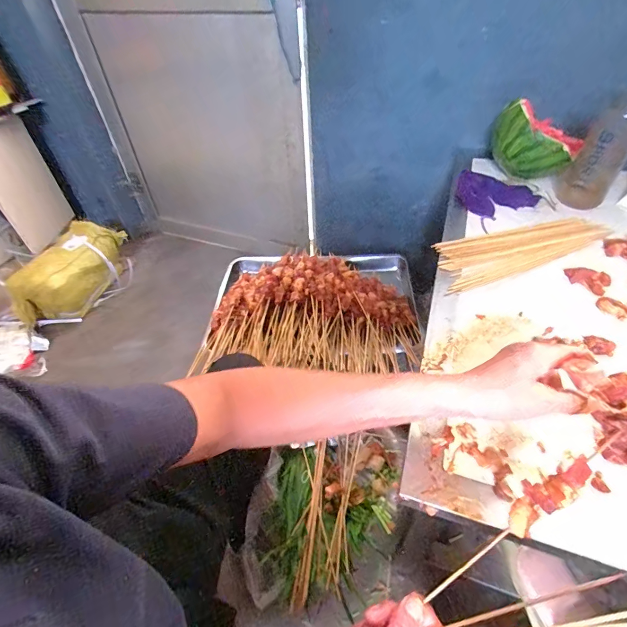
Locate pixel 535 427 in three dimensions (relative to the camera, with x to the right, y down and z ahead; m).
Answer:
(0.243, 0.125, 0.393)

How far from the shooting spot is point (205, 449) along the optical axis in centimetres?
32.4

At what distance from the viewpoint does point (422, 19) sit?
0.82 meters

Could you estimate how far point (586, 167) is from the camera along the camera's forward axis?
634 mm

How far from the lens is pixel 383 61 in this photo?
92.1 centimetres

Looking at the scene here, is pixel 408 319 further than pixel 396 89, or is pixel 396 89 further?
pixel 396 89

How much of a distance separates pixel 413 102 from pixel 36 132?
1257 millimetres

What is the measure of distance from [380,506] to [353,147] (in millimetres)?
990

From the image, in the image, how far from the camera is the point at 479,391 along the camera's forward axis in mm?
332

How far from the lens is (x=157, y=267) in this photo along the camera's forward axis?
1.48 meters

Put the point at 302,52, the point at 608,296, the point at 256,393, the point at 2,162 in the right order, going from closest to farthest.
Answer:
1. the point at 256,393
2. the point at 608,296
3. the point at 302,52
4. the point at 2,162

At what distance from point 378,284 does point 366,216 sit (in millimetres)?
465

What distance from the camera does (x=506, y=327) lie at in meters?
0.50

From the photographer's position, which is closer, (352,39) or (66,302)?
(352,39)

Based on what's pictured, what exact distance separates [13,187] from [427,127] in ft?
4.25

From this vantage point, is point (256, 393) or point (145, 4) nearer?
point (256, 393)

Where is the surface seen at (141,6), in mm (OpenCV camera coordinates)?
(-439, -784, 914)

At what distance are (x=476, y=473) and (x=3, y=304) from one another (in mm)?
1495

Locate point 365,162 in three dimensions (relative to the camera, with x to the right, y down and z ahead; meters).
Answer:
(0.162, -0.472, 1.122)

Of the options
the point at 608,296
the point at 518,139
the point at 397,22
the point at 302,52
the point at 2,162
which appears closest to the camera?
the point at 608,296

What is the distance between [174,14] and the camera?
97.0cm

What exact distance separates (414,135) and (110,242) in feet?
3.50

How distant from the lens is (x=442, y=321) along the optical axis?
0.51 meters
